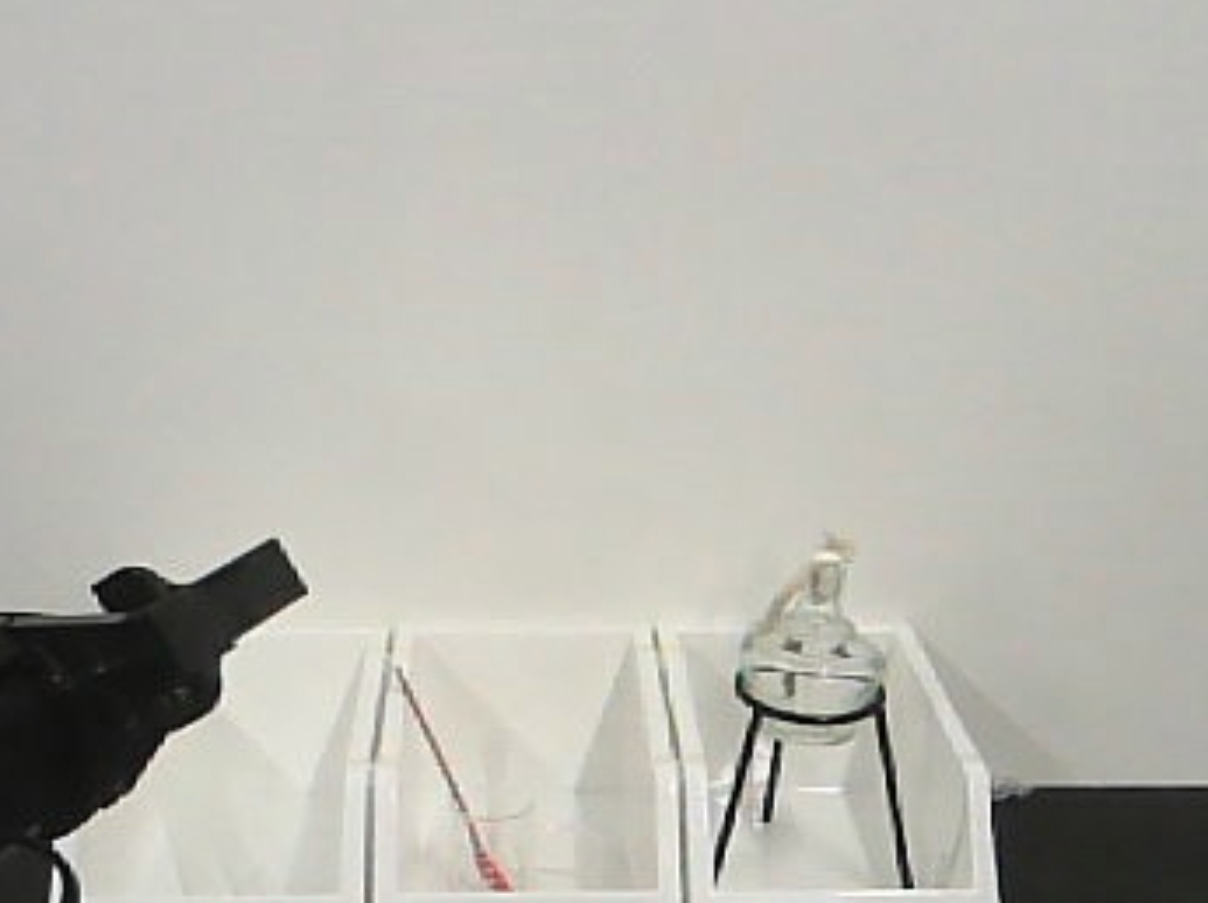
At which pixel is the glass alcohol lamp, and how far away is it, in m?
(814, 677), 0.936 m
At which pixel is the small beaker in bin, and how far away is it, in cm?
(509, 824), 102.0 cm
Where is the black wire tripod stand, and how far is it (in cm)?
(873, 715), 99.7 cm
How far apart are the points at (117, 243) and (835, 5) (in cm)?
40.4
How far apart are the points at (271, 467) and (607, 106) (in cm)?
27.5
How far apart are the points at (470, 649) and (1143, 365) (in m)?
0.42
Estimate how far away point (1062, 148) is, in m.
0.93
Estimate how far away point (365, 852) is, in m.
0.86
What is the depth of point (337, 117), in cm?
91.8
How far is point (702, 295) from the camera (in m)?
0.96
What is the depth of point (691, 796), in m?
0.87
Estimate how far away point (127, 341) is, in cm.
96.1
